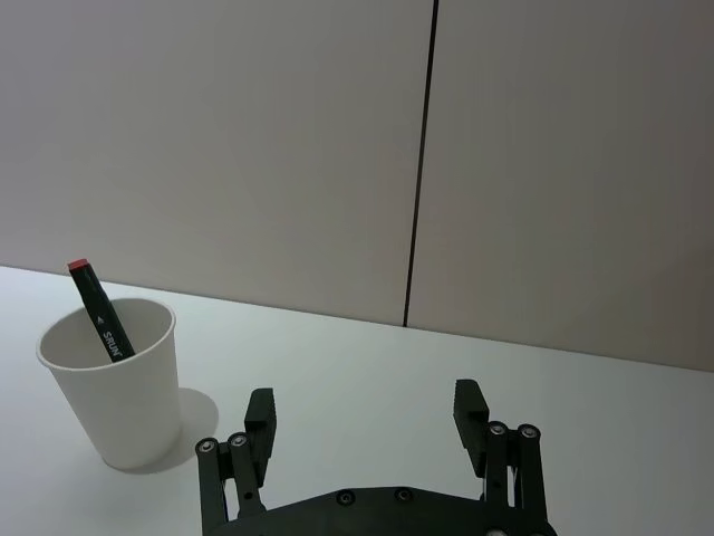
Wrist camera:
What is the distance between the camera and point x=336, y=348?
482mm
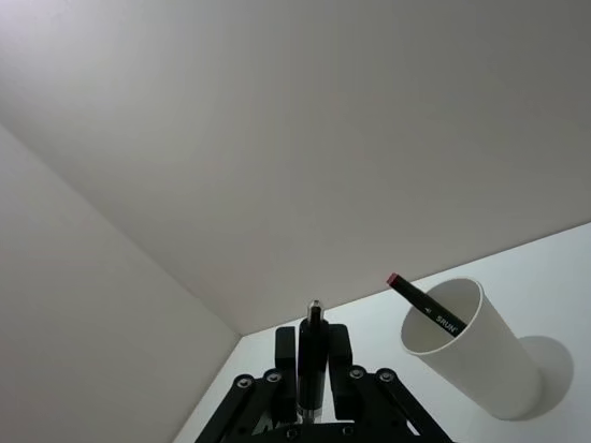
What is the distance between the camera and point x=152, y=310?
960mm
